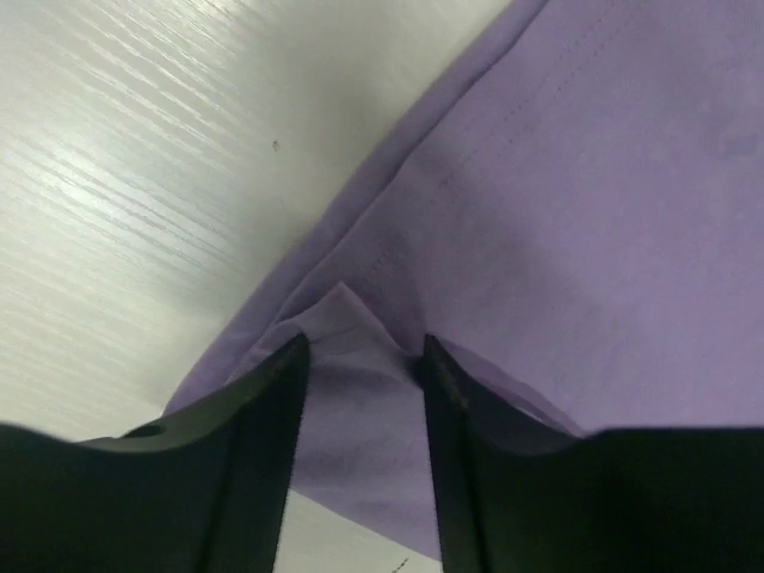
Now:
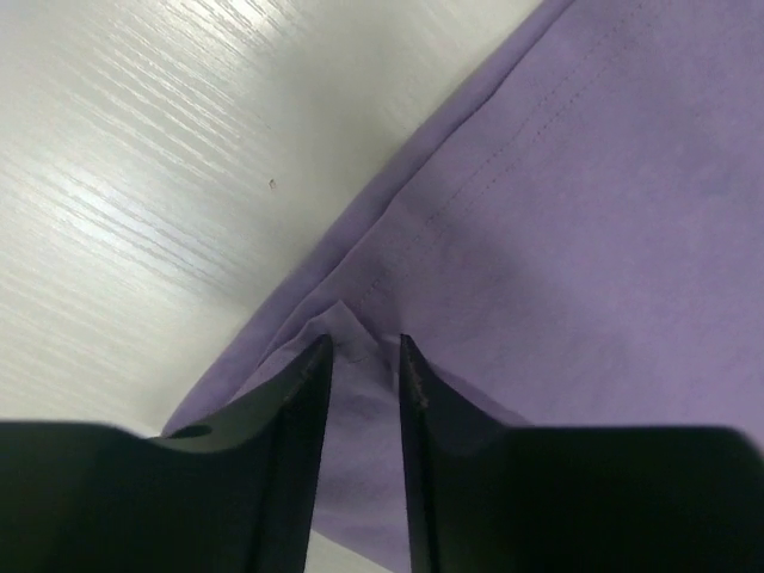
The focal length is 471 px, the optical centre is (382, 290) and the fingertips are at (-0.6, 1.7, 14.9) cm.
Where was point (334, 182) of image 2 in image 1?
[340, 146]
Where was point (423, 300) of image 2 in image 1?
[435, 269]
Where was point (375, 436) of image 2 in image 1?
[385, 410]
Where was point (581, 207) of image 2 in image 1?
[602, 167]
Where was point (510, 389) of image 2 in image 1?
[519, 361]
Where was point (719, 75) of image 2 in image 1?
[753, 25]
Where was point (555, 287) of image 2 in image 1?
[570, 254]
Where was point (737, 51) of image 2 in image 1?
out of view
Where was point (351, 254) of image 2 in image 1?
[362, 220]
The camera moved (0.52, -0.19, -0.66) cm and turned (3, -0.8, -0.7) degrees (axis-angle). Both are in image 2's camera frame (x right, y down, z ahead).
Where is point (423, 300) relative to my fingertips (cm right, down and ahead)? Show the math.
In image 1: (435, 269)
Lens distortion: small
Without the rotation = (435, 269) rotated by (-3, 0.8, 0.7) degrees = (442, 294)
Shift in x = 442 - 423 = 19 px
Pixels from centre = 442 - 382 = 60 px
Depth = (focal length * move right - pixels from centre * move ahead) / shift = (471 * 0.52 - 60 * (-0.66)) / 19 = (244.92 - (-39.6)) / 19 = 284.52 / 19 = 15.0 cm
Right of the camera = (x - centre x) * depth / focal length = (423 - 382) * 15.0 / 471 = 1.3 cm
Down from the camera = (y - centre y) * depth / focal length = (300 - 290) * 15.0 / 471 = 0.3 cm
Offset = (right, down, depth) - fingertips = (1.3, 0.3, 15.0) - (-0.6, 1.7, 14.9) = (1.9, -1.4, 0.1) cm
Would the fingertips close on that exact spot? maybe
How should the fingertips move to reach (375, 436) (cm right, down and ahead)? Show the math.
In image 1: (385, 410)
Lens distortion: small
Without the rotation = (385, 410) rotated by (-3, 0.8, 0.7) degrees = (390, 437)
Shift in x = 390 - 375 = 15 px
Pixels from centre = 390 - 382 = 8 px
Depth = (focal length * move right - pixels from centre * move ahead) / shift = (471 * 0.52 - 8 * (-0.66)) / 15 = (244.92 - (-5.28)) / 15 = 250.2 / 15 = 16.7 cm
Right of the camera = (x - centre x) * depth / focal length = (375 - 382) * 16.7 / 471 = -0.2 cm
Down from the camera = (y - centre y) * depth / focal length = (436 - 290) * 16.7 / 471 = 5.2 cm
Offset = (right, down, depth) - fingertips = (-0.2, 5.2, 16.7) - (-0.6, 1.7, 14.9) = (0.4, 3.5, 1.8) cm
Would the fingertips close on that exact spot? no
